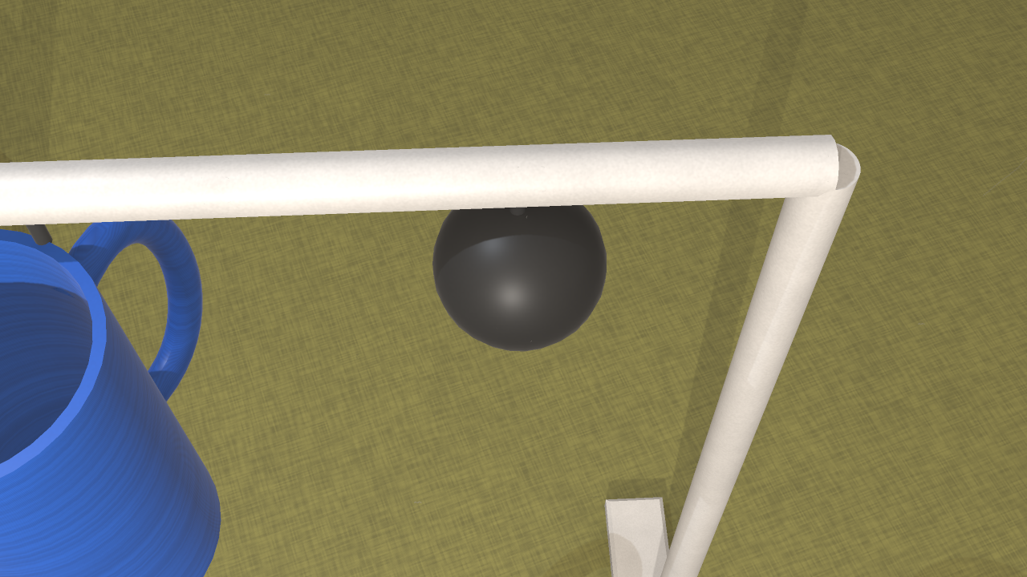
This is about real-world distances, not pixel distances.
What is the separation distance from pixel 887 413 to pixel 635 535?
167mm

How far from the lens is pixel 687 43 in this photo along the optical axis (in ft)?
2.687

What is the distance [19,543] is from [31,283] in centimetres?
6.3

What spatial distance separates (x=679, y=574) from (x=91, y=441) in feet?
0.901

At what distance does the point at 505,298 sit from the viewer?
271mm

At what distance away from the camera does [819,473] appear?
0.642 m

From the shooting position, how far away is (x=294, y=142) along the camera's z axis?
0.767 metres

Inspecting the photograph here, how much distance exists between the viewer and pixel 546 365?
26.66 inches

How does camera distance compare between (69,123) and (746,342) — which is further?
(69,123)

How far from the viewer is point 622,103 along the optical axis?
2.585ft

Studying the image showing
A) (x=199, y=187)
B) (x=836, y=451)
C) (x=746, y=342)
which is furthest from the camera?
(x=836, y=451)

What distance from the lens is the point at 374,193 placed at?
256 millimetres

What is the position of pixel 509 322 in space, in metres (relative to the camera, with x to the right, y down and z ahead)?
(-0.001, 0.008, 0.275)

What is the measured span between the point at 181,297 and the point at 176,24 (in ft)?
1.763

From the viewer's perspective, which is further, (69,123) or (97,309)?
(69,123)

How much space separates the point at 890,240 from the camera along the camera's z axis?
72.8 cm

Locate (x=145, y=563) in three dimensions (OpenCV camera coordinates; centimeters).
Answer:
(-9.7, 7.3, 31.2)

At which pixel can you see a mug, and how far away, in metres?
(115, 427), 0.268 metres
